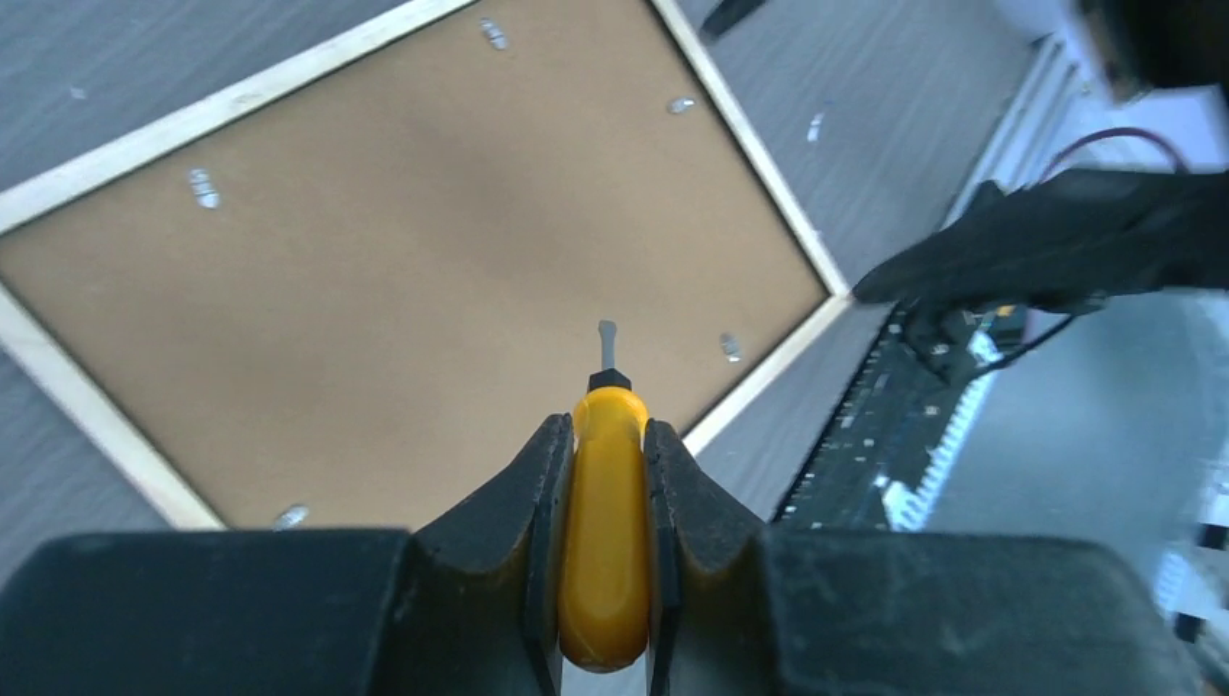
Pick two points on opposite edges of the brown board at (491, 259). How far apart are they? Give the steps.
True size ~ 41.9 cm
Edge pixels: (142, 432), (732, 140)
Size in the image = sqrt((732 - 142)**2 + (432 - 140)**2) = 658 px
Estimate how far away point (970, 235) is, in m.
0.184
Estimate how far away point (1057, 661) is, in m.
0.030
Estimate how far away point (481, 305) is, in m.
0.386
